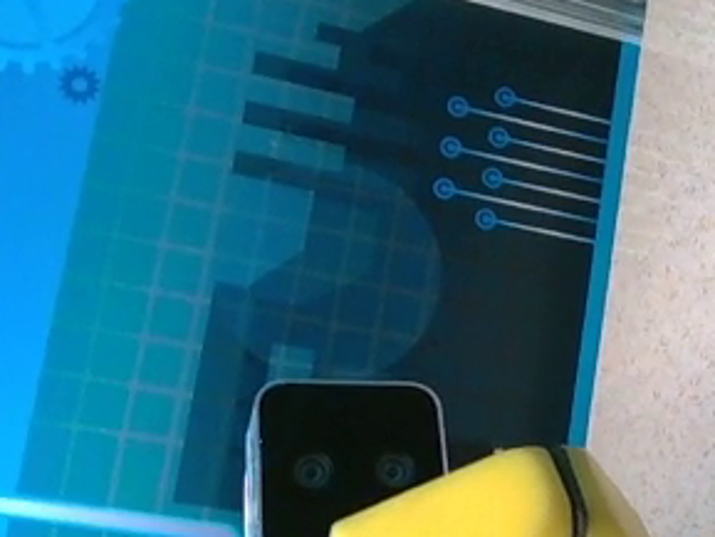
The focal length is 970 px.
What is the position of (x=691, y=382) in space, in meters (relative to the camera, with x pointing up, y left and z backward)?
(-0.065, -0.192, -0.535)

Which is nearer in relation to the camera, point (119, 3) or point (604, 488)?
point (604, 488)

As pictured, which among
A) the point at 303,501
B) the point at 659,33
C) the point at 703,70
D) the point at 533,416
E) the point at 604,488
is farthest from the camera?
the point at 533,416

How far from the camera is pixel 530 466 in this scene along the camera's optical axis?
0.12m

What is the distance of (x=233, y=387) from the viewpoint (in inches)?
30.38

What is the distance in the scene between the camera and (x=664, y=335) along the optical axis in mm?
593

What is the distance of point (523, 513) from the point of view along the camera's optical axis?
0.379ft

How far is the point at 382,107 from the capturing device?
83.2cm

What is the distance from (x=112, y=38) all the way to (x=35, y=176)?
0.412 ft

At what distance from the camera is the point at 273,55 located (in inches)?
32.74

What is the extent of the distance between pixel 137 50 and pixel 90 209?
133 mm

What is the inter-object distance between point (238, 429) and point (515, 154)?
0.33 m

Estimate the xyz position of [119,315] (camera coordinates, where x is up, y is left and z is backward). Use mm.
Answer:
(-38, 177, -774)

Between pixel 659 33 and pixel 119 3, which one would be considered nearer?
pixel 659 33

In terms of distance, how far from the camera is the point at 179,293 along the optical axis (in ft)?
2.57

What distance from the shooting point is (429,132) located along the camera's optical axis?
833mm

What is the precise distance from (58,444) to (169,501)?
90 mm

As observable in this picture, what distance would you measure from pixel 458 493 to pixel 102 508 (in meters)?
0.67

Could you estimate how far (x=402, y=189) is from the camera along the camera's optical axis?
82.0 cm

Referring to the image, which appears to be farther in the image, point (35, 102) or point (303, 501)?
point (35, 102)

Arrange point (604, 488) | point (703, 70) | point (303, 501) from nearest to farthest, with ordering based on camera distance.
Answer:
point (604, 488) < point (303, 501) < point (703, 70)

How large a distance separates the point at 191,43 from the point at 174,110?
57 mm

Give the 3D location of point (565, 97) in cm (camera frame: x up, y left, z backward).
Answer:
(15.0, -18.3, -85.3)
